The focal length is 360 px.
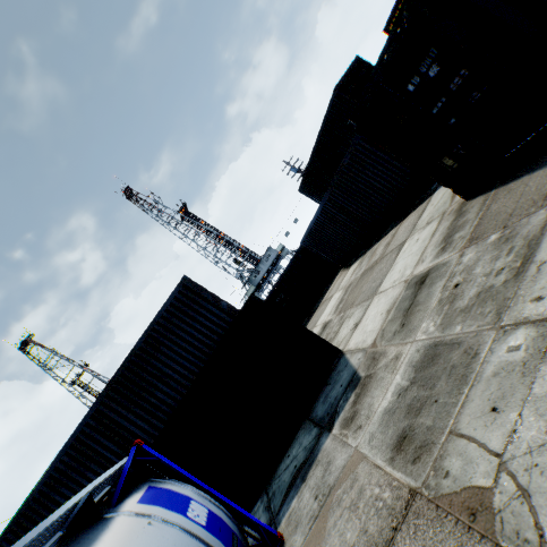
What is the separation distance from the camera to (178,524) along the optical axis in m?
4.20

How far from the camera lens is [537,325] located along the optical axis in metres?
3.57

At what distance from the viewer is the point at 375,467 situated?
4.60 metres

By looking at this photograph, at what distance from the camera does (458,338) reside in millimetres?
4772

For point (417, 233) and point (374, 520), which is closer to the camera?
point (374, 520)

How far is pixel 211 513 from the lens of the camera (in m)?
5.08

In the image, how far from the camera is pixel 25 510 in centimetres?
1176

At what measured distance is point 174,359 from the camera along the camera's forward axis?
1367 cm

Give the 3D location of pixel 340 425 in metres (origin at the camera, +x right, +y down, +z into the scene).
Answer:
(1.26, 2.89, 6.65)

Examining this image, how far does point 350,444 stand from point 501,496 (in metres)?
3.25

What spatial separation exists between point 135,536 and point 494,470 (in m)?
3.60

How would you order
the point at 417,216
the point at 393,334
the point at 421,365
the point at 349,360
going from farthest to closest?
the point at 417,216, the point at 349,360, the point at 393,334, the point at 421,365

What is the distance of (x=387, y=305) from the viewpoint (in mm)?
8630

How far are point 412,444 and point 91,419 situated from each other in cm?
1249

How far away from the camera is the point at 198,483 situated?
5.86 metres

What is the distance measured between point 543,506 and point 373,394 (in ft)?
12.5

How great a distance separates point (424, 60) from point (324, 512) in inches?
280

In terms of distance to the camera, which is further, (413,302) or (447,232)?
(447,232)

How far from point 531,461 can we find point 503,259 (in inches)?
119

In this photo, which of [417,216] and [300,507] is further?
[417,216]

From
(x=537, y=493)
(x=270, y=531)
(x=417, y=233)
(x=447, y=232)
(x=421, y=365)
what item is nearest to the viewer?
(x=537, y=493)

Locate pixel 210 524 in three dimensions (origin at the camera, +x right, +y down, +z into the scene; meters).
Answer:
(-0.88, 3.49, 4.70)

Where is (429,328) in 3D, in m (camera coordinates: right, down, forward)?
(2.45, 0.90, 5.73)
